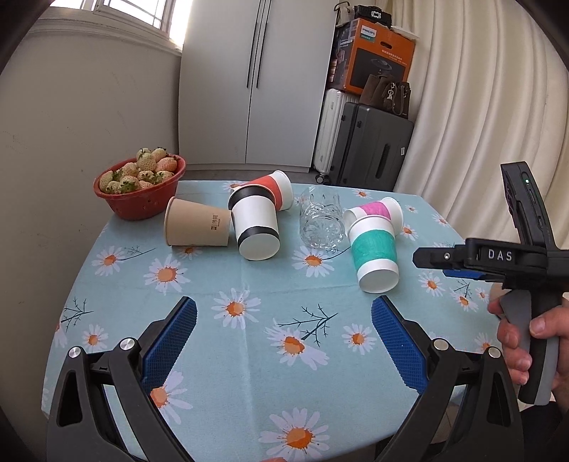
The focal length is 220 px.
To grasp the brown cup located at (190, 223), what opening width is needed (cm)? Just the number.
5.6
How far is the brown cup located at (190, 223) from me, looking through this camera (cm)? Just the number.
26.4
